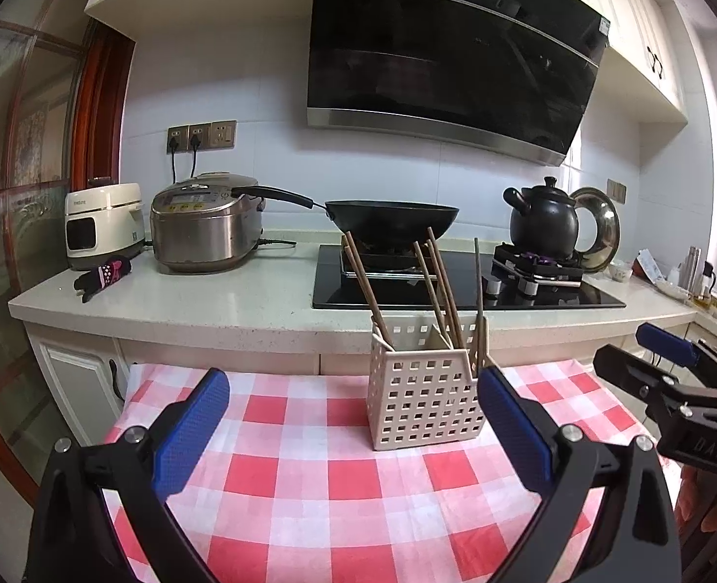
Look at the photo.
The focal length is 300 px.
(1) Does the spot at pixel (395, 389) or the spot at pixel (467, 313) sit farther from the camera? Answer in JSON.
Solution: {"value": "spot at pixel (467, 313)"}
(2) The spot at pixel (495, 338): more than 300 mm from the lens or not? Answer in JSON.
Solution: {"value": true}
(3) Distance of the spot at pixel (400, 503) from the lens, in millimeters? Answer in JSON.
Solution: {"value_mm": 257}
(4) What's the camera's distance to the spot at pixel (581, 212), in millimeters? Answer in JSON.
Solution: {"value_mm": 843}
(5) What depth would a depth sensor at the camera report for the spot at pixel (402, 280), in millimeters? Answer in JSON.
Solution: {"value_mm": 630}
